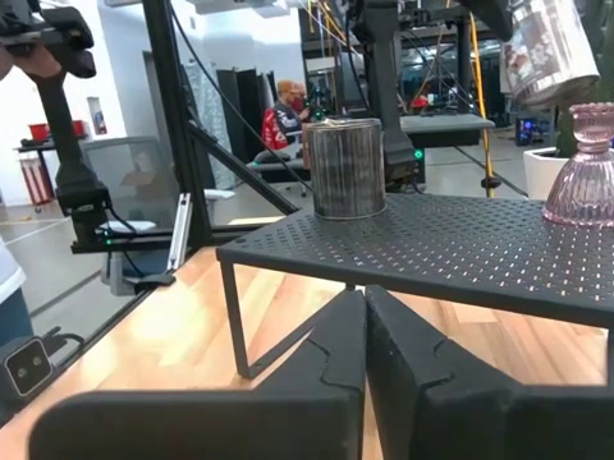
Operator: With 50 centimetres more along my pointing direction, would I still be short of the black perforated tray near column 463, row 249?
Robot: no
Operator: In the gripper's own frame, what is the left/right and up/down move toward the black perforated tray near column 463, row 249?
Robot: right: 9.0 centimetres; down: 6.3 centimetres
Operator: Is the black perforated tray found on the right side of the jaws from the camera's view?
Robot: yes
